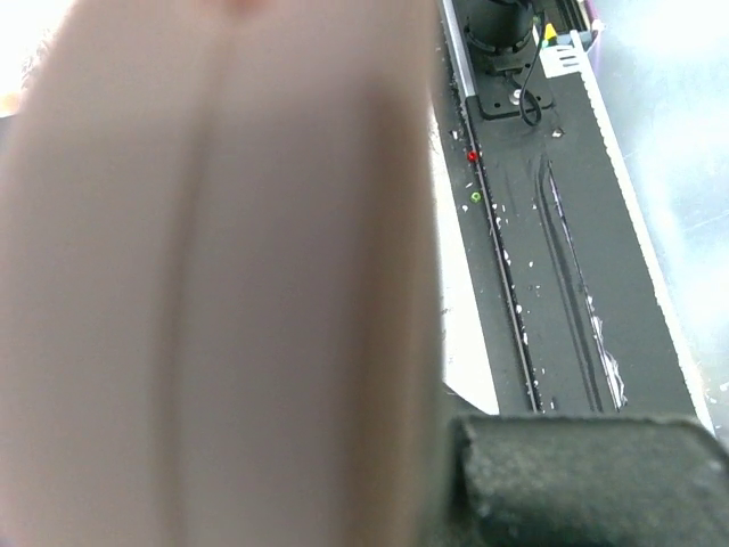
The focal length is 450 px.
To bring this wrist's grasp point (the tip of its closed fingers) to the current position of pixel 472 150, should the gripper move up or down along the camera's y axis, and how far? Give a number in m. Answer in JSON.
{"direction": "up", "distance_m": 0.148}

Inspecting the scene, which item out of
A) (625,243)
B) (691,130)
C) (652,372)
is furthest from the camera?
(691,130)

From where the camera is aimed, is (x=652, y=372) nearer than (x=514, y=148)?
Yes

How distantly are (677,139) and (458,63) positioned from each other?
0.23 meters

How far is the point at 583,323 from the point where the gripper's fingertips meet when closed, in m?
0.30

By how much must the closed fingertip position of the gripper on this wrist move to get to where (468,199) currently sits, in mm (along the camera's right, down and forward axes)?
(102, -95, 283)

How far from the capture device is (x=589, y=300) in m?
0.39

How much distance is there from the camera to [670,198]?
40.4 cm

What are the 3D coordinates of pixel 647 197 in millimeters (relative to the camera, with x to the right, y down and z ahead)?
(260, -74, 406)

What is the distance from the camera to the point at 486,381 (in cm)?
37.5

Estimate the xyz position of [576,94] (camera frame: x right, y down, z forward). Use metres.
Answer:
(0.211, -0.183, 0.439)

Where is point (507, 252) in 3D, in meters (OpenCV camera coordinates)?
(0.129, -0.023, 0.406)

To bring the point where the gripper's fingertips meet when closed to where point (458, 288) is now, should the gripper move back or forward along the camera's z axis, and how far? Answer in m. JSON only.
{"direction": "forward", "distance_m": 0.251}

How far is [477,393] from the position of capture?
14.70 inches

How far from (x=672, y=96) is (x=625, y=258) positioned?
7.11 inches

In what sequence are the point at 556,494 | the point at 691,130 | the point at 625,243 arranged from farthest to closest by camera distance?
1. the point at 691,130
2. the point at 625,243
3. the point at 556,494

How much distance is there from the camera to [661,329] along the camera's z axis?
1.220ft

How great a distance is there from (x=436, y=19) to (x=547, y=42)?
123 mm

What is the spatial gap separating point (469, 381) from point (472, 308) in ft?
0.21

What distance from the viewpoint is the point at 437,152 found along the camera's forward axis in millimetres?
440

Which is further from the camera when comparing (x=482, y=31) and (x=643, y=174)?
(x=482, y=31)

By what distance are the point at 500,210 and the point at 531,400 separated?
0.17 metres

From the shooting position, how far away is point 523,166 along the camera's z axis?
0.42m

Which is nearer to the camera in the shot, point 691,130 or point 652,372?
point 652,372

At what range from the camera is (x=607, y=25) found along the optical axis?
46.1 centimetres

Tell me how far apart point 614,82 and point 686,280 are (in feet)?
0.69

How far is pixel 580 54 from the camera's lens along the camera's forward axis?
0.46 m
